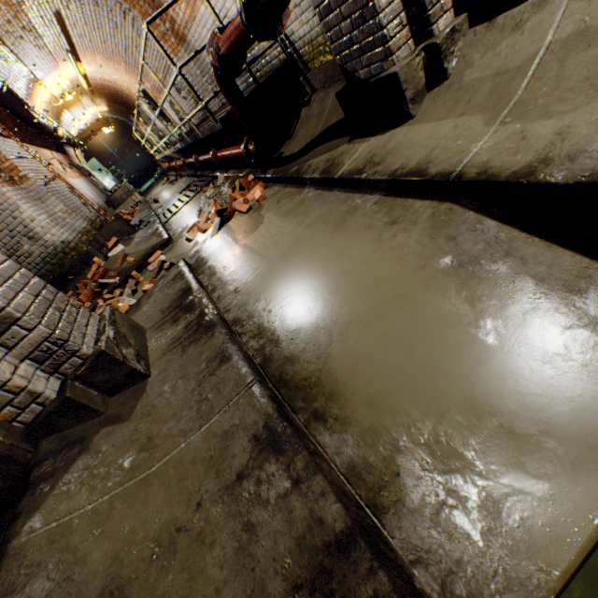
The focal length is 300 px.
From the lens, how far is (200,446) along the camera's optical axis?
1541mm

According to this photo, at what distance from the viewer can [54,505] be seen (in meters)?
1.49

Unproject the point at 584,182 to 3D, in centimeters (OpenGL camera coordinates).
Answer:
(124, 51, -130)

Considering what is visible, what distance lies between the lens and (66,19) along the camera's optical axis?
7.73m

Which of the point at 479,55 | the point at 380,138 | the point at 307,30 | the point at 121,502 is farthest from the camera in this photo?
the point at 307,30

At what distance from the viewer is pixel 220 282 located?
123 inches

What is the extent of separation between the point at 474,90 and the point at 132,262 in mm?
5622

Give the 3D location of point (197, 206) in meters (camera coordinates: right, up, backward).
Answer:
(-2.16, 1.98, -6.37)

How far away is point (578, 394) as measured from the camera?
115 cm

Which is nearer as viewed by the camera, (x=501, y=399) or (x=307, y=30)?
(x=501, y=399)

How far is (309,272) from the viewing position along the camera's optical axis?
2295 millimetres

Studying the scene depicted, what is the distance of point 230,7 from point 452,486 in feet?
20.6

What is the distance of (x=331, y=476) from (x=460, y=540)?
1.62 feet

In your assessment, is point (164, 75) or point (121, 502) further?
point (164, 75)

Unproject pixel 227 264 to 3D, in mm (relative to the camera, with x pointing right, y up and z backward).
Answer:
(-795, 379, -3326)

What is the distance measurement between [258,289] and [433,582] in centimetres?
205

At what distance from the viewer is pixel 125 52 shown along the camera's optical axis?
9227mm

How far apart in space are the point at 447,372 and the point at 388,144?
6.84ft

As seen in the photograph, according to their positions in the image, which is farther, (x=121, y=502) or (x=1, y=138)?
(x=1, y=138)

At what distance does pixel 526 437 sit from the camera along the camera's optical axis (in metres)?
1.15

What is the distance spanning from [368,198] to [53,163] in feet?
44.0

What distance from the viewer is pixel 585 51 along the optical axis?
1646 mm

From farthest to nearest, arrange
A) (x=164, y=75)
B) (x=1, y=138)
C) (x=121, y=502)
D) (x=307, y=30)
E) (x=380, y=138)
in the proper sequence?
(x=164, y=75)
(x=1, y=138)
(x=307, y=30)
(x=380, y=138)
(x=121, y=502)
